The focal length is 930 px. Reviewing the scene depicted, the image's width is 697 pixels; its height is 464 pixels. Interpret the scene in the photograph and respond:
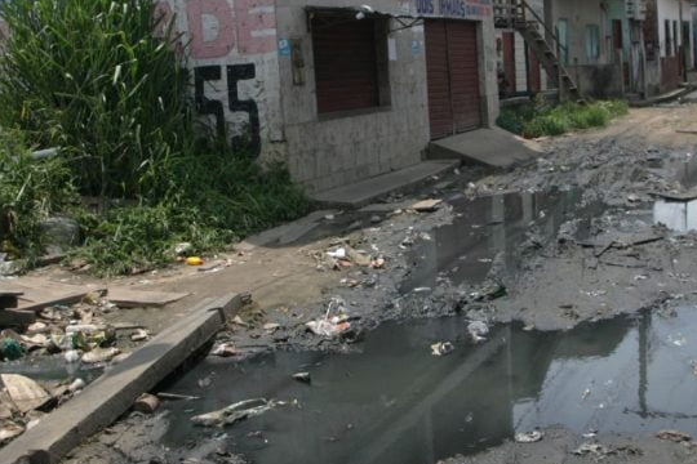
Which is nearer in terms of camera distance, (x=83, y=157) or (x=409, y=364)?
(x=409, y=364)

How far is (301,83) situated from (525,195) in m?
3.42

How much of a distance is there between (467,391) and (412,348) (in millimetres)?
965

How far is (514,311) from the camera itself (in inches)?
265

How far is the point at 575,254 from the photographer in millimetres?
8221

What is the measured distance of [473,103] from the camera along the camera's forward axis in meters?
18.3

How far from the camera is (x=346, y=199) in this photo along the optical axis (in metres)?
12.0

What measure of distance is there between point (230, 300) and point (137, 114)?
4.53 metres

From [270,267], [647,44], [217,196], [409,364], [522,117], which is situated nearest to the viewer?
[409,364]

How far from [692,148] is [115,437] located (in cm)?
1465

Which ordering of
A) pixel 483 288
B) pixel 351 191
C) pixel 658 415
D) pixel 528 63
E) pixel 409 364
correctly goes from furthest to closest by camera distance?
pixel 528 63 → pixel 351 191 → pixel 483 288 → pixel 409 364 → pixel 658 415

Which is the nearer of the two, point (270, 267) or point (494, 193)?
point (270, 267)

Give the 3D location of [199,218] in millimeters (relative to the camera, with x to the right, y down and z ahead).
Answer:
(-1564, -155, 10014)

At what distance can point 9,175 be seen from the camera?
378 inches

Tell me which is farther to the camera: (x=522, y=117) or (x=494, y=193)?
(x=522, y=117)

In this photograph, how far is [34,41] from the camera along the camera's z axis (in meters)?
10.9

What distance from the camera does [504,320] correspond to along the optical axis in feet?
21.5

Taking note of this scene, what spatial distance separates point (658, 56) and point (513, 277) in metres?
34.1

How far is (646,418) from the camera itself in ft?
15.1

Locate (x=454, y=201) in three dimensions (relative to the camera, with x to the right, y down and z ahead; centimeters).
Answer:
(143, -41, 1235)

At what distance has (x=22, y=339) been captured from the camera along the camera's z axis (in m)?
6.67

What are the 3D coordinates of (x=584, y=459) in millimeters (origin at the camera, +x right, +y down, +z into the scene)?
(1051, 1011, 4150)

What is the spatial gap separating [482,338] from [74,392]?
8.35 ft
